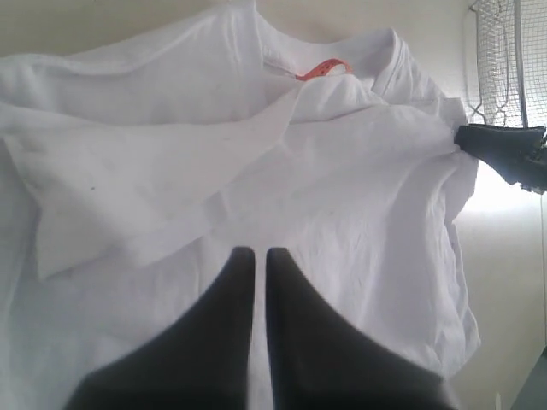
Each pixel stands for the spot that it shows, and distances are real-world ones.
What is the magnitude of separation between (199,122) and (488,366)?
1.785 ft

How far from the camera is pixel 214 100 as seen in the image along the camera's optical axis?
0.723 ft

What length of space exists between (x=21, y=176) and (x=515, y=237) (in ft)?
2.239

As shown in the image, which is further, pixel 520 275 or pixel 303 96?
pixel 520 275

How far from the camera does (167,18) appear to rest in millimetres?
216

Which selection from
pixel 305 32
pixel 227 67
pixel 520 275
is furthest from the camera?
pixel 520 275

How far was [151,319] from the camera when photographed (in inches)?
7.67

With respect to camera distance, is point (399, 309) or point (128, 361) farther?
point (399, 309)

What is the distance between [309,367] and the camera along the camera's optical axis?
0.217 feet

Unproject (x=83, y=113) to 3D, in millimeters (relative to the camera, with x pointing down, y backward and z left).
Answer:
(-30, -173, 77)

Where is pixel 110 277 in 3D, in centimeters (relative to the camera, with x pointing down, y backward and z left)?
(3.9, -18.1, 6.9)

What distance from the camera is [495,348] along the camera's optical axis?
58.1 centimetres

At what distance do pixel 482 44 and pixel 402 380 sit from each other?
1.859 ft

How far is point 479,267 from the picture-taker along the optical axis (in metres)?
0.544

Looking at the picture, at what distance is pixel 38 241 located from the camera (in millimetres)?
159

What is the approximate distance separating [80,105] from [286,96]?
0.128 meters

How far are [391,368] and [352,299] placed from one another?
0.275 metres

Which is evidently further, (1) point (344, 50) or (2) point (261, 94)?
(1) point (344, 50)

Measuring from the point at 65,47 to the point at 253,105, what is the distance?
10.0 centimetres

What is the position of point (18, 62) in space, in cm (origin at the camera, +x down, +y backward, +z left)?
(-4.4, -15.0, 9.0)

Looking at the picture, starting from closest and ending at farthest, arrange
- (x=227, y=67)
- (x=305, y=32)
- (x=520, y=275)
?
(x=227, y=67), (x=305, y=32), (x=520, y=275)

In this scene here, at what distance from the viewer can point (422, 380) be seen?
6.2cm

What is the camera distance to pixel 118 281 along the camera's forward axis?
7.25 inches
